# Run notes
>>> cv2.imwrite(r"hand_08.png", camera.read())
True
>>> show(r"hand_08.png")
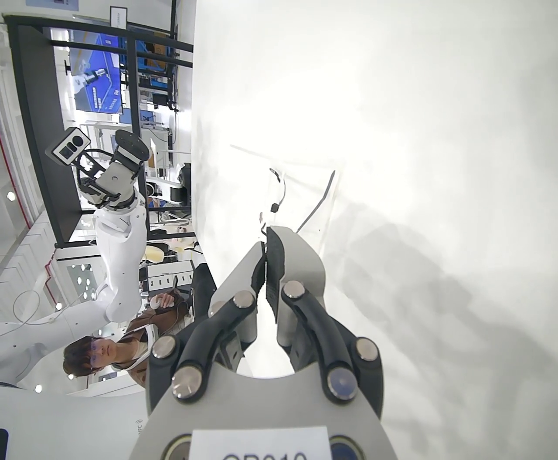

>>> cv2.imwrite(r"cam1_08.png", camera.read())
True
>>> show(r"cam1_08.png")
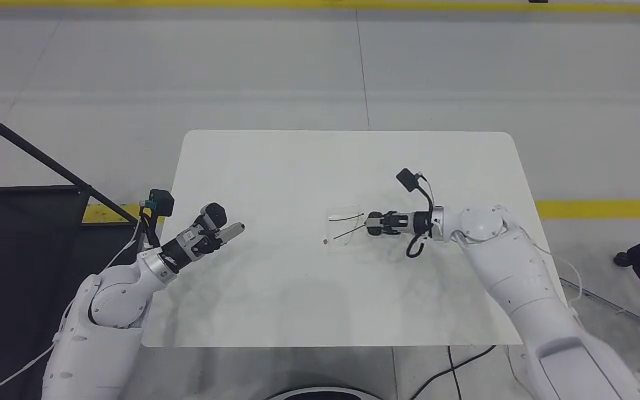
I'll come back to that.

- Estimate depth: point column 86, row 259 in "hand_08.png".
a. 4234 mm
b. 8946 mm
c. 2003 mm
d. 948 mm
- a. 4234 mm
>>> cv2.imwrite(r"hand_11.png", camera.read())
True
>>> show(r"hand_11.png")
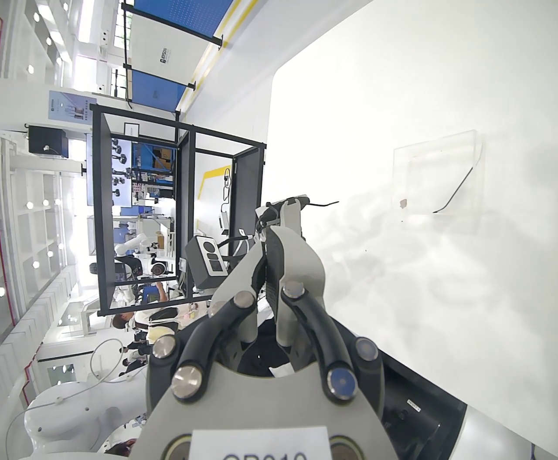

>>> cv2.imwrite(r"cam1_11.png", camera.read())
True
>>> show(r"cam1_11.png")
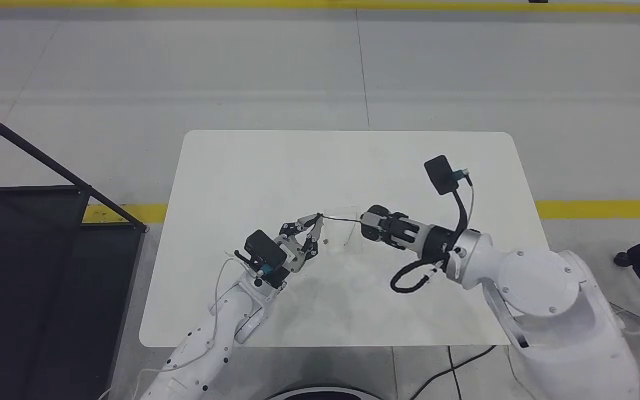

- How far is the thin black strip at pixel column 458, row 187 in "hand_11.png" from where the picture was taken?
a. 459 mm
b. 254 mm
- b. 254 mm
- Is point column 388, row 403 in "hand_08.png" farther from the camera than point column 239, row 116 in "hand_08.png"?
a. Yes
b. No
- b. No
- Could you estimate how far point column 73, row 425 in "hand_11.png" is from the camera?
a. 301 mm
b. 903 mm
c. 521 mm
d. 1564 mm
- a. 301 mm
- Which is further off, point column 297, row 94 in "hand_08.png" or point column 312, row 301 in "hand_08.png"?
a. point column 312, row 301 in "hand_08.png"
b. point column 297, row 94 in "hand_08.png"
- b. point column 297, row 94 in "hand_08.png"
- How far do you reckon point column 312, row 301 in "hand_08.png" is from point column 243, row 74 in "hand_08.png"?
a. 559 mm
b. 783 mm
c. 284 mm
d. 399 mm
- c. 284 mm
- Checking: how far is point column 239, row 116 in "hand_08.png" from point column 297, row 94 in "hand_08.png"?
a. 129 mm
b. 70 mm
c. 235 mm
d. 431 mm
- a. 129 mm
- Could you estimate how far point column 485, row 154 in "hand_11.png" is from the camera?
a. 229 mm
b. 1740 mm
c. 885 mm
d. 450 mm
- a. 229 mm
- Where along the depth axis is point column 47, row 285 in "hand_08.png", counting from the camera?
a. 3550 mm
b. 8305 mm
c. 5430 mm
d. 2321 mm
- a. 3550 mm
